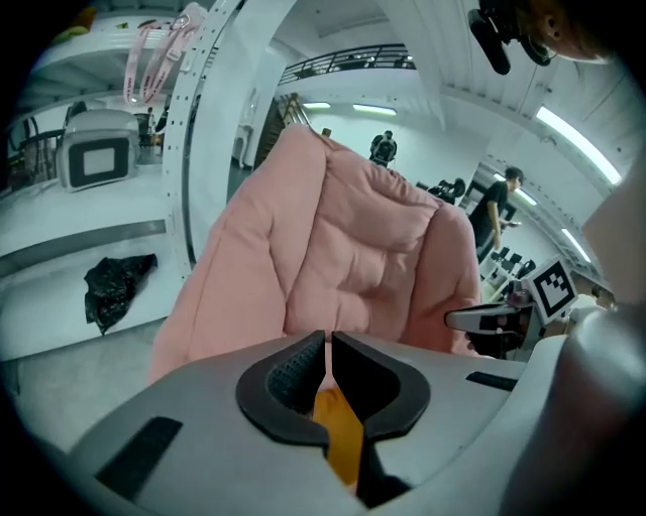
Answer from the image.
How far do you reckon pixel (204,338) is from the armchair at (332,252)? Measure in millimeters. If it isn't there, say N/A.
~301 mm
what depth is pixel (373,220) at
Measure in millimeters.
~379 mm
